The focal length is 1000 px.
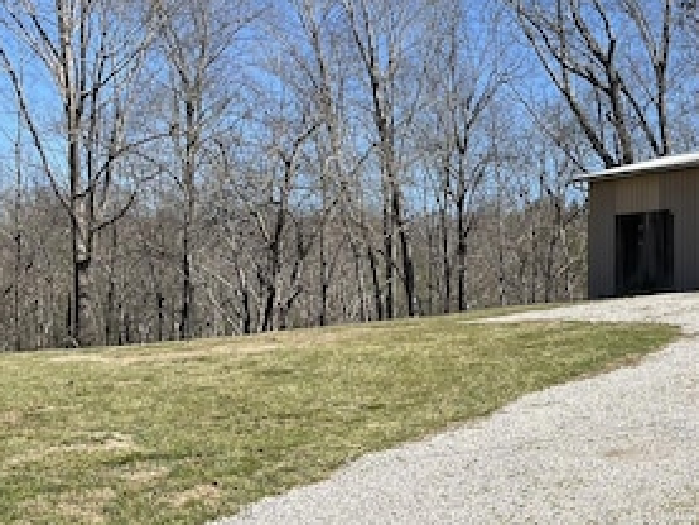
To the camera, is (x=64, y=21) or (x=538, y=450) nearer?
(x=538, y=450)

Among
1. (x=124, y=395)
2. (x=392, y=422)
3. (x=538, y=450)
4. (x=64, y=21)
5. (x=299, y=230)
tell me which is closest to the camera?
(x=538, y=450)

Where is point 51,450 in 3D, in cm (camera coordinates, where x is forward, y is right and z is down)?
(783, -219, 141)

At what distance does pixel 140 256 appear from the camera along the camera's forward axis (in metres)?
38.3

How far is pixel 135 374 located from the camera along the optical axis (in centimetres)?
1186

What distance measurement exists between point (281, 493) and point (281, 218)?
24.0m

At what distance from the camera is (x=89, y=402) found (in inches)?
387

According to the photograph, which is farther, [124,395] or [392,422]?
[124,395]

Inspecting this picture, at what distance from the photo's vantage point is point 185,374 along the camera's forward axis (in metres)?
11.5

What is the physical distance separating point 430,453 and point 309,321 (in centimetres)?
3390

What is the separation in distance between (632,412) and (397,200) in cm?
2394

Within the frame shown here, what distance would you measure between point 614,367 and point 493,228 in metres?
30.7

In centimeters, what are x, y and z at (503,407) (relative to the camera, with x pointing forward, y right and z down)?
(830, 130, 122)

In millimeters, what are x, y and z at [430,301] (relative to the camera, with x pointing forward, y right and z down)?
(39951, 3294, 1570)

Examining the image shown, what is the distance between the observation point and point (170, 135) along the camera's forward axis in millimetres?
27204

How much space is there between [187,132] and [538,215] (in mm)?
16055

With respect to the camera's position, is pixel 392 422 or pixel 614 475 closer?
pixel 614 475

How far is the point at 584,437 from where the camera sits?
6806 mm

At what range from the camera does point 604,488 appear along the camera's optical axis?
18.1 ft

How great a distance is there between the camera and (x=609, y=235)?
849 inches

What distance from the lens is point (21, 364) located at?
14.0 metres

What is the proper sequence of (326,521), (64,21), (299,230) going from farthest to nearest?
(299,230) > (64,21) > (326,521)

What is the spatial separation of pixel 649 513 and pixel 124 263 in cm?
3551
